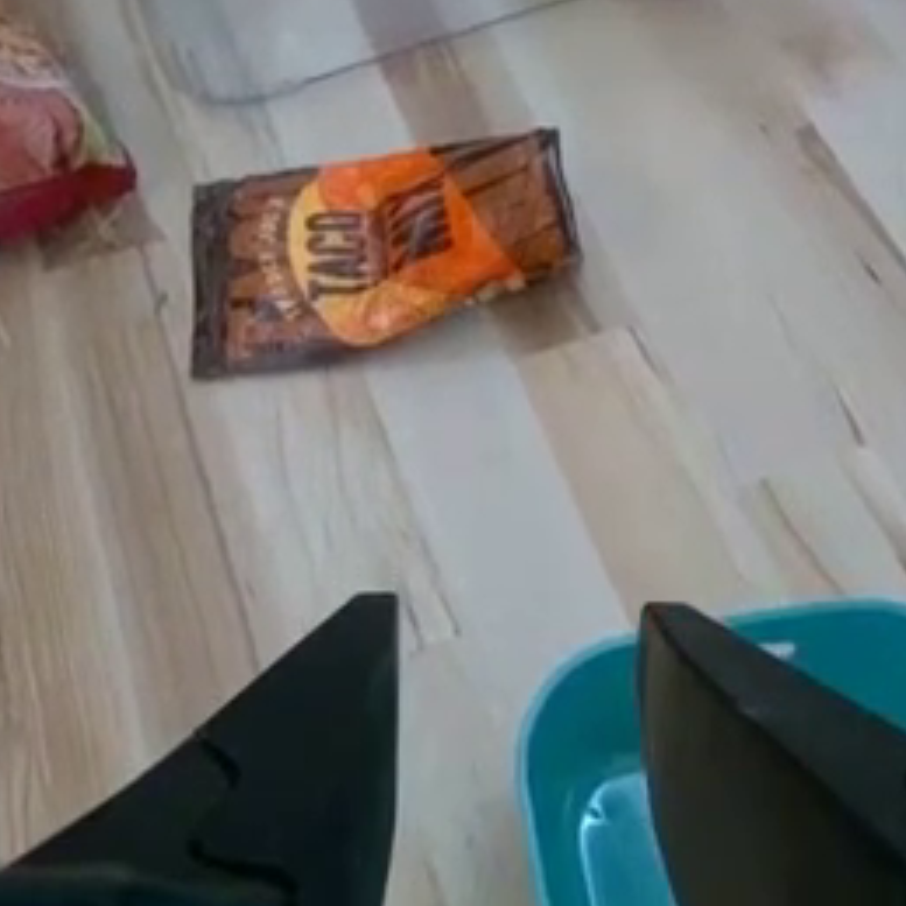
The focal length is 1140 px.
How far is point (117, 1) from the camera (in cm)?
43.5
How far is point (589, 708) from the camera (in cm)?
25.2
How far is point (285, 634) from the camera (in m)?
0.310
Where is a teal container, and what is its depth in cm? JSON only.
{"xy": [879, 652], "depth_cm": 25.2}
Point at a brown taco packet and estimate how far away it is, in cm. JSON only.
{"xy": [351, 250], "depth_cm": 36.6}
